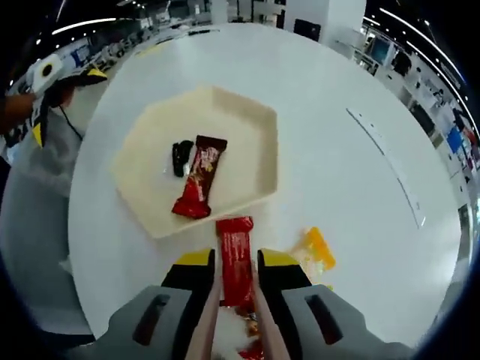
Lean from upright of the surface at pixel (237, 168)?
roughly 88°
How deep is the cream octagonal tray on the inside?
roughly 2.5 centimetres
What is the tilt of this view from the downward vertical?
roughly 28°
